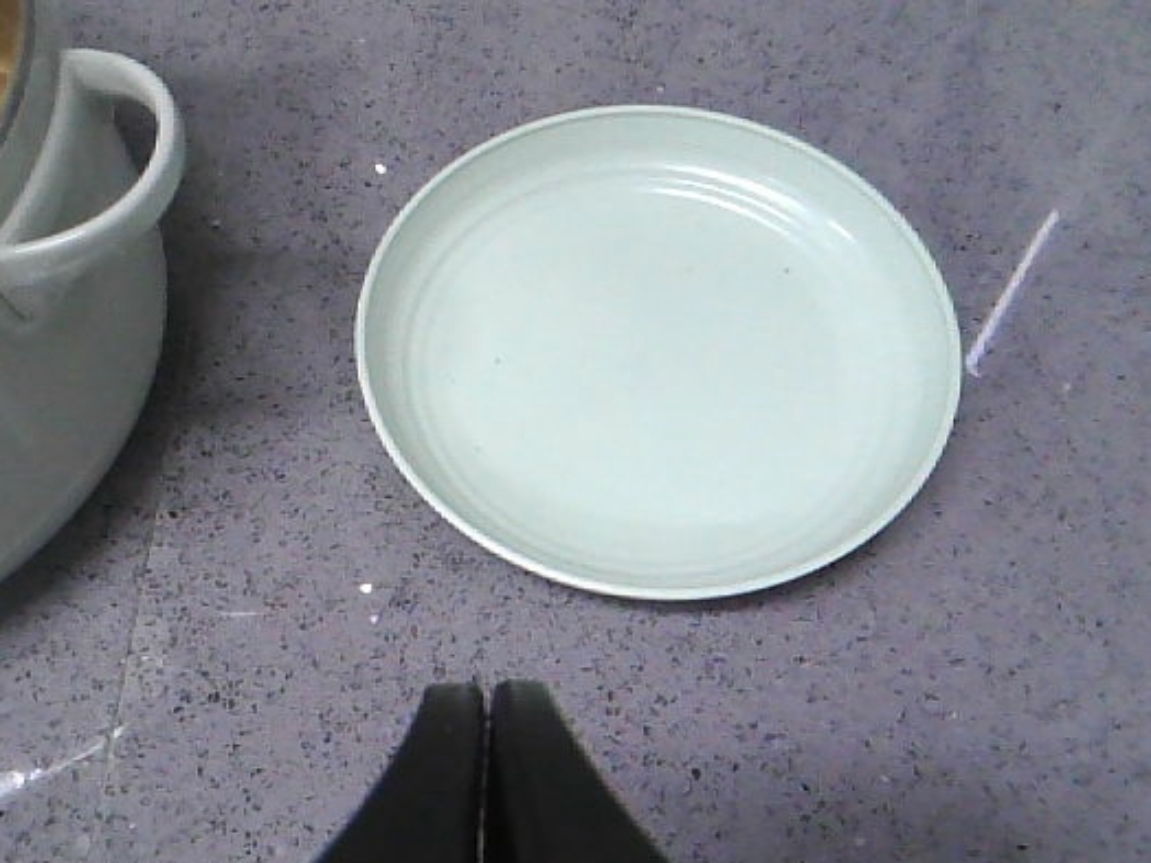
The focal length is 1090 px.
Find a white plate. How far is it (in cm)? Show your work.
Location: (657, 341)
Endpoints: (356, 353), (958, 353)
Size in the image = 958 - 356 = 602 px
True size ≈ 19.5 cm
Distance = focal length · true size / size in the image = 1090 · 19.5 / 602 = 35.3 cm
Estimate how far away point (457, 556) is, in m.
0.354
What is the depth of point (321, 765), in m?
0.326
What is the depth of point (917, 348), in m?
0.360
